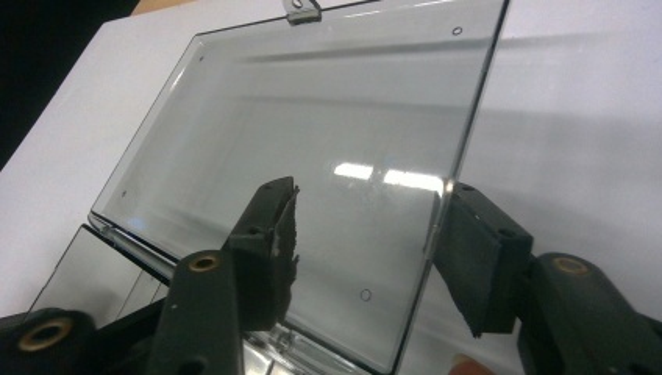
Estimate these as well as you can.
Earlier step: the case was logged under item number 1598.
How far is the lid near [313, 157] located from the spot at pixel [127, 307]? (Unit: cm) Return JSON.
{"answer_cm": 14.2}
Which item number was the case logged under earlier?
Item number 1598.
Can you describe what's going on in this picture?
A dark two-jawed gripper reaches over a clear, flat plastic panel that looks like the lid of a hinged case. The panel lies over a white surface and catches bright reflections. The top left corner of the view is dark, and what looks like a fingertip shows at the bottom edge.
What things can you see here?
A clear plastic panel, dark gripper jaws, a white surface, and what looks like a fingertip.
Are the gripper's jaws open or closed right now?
They're open.
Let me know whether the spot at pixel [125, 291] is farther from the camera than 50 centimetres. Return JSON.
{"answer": false}
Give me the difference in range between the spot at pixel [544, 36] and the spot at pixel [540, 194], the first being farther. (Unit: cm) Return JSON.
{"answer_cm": 2.5}
